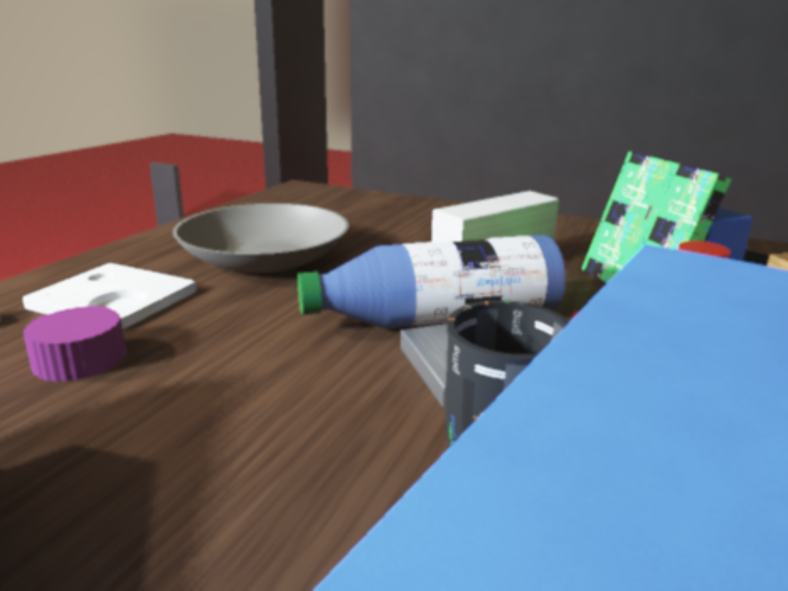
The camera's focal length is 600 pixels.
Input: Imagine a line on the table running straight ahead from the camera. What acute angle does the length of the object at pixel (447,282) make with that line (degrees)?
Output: 75
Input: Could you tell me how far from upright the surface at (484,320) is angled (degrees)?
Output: 0
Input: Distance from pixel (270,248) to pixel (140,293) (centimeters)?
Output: 15
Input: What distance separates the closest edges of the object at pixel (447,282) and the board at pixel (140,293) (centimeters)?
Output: 11
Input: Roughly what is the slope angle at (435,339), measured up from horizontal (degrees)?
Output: 0
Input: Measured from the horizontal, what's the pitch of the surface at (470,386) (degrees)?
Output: 89
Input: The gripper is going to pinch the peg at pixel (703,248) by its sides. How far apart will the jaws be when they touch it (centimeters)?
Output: 3
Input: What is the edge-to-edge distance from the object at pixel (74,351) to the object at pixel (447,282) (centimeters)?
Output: 12
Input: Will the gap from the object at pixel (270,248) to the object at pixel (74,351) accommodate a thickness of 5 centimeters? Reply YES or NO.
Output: YES.
